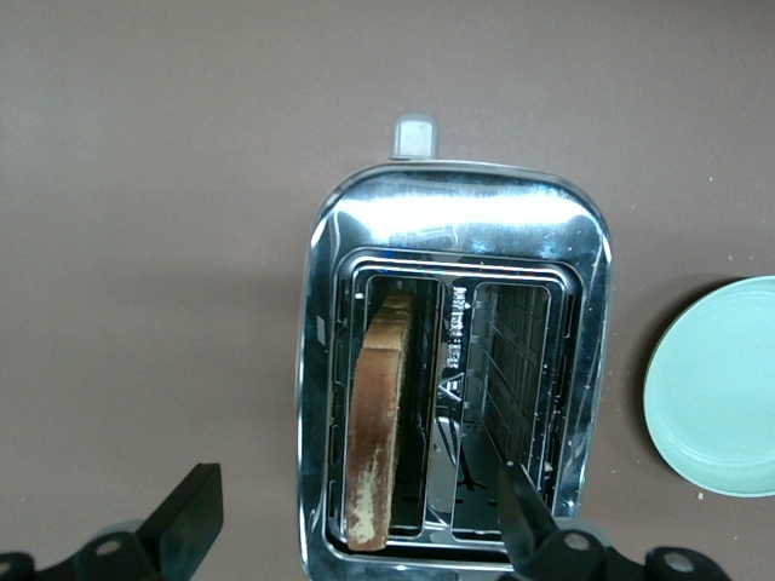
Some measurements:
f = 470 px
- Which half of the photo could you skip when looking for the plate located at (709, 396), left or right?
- Left.
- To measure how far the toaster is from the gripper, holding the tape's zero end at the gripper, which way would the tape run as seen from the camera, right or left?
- Right.
